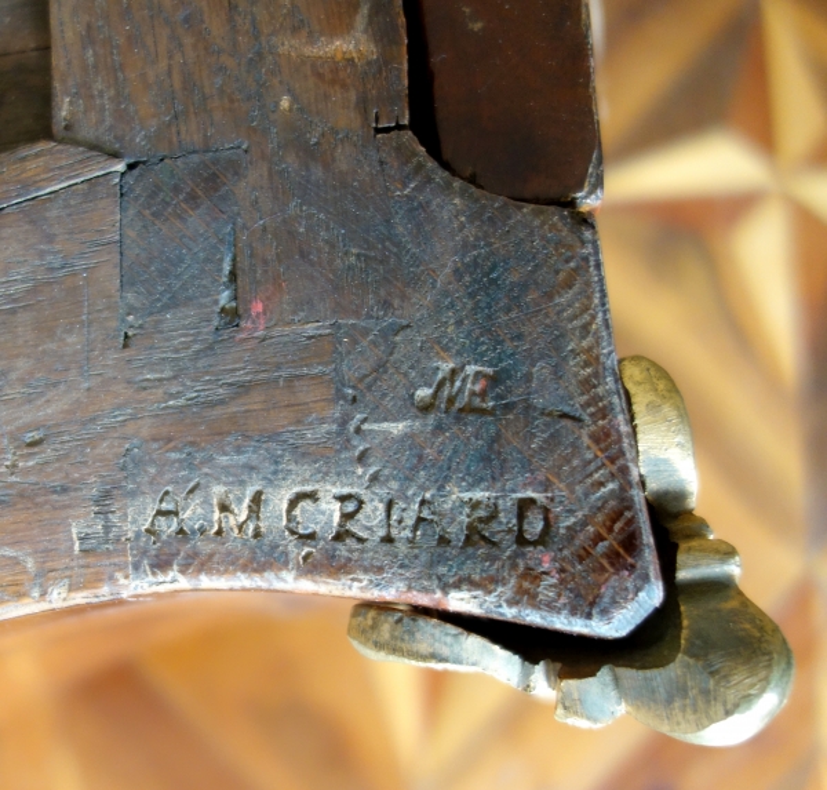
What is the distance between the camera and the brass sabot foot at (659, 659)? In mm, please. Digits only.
101
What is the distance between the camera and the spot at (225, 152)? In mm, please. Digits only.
111
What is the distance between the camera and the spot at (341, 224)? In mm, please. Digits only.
109
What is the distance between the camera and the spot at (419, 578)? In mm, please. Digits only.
106
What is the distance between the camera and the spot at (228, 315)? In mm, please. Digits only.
111
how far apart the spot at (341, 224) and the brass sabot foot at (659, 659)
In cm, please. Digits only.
5.0
